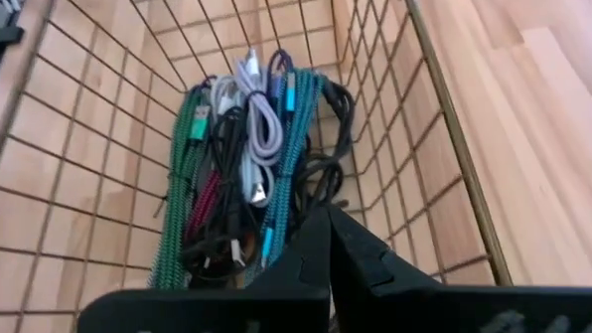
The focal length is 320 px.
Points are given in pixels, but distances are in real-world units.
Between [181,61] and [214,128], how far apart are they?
15.1cm

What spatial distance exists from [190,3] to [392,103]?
0.273m

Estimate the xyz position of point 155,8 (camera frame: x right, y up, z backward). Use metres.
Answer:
(-0.171, 0.193, -0.391)

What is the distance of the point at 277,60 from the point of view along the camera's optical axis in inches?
12.41

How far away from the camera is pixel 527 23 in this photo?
0.929 feet

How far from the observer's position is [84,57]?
379 millimetres

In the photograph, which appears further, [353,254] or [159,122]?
[159,122]

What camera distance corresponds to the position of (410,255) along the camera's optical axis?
22.4 cm

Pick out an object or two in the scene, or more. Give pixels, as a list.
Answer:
- USB-C cables (251,173)

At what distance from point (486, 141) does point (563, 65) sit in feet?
0.322

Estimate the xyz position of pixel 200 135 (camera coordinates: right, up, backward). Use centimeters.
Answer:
(-6.9, 2.2, -23.4)

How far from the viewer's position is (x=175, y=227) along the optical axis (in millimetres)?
209

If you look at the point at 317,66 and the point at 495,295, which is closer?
the point at 495,295

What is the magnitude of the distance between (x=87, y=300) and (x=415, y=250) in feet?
0.836

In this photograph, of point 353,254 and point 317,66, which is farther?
point 317,66

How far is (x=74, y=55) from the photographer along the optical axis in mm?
383

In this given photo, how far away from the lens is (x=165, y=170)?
0.955 ft

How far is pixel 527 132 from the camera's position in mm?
244
